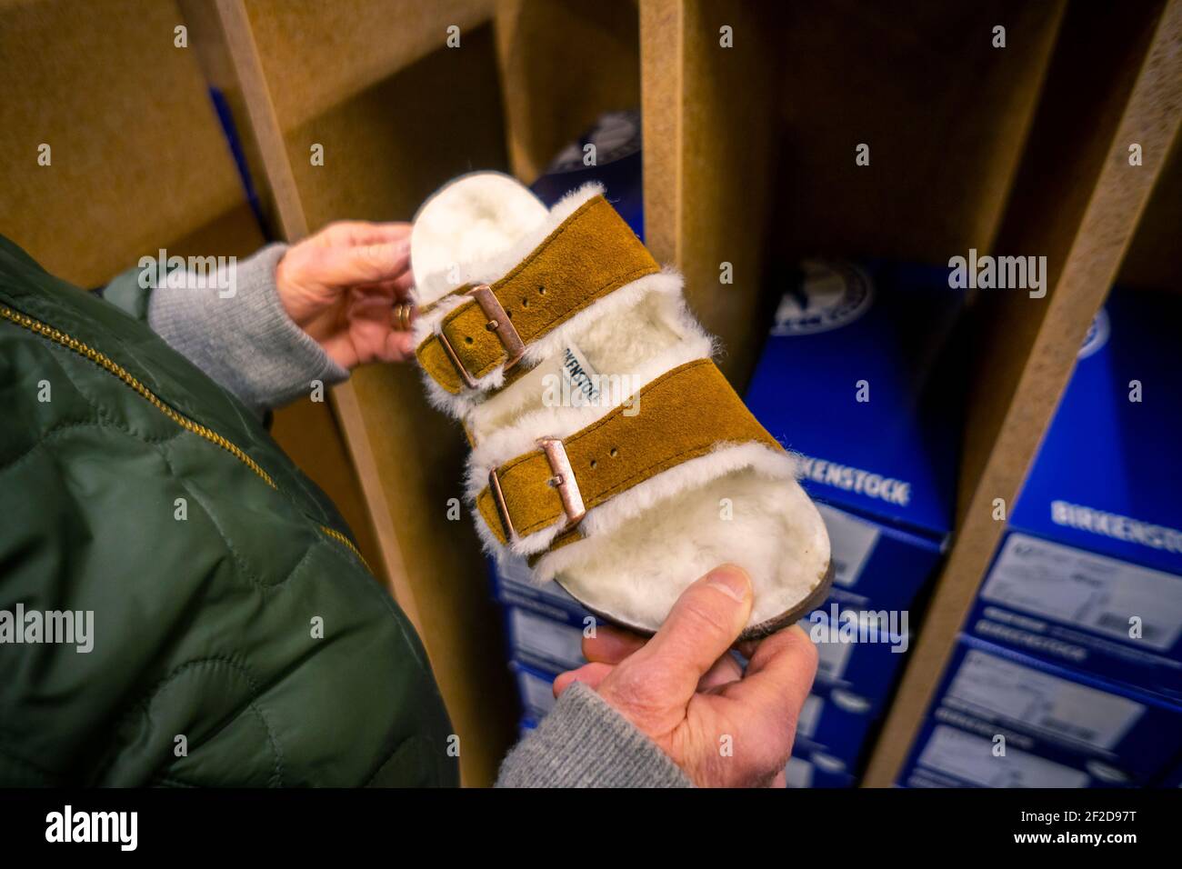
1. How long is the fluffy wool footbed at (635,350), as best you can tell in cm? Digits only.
24.9
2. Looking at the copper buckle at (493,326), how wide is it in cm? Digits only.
3.7
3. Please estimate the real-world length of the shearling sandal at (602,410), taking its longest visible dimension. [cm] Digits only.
24.6
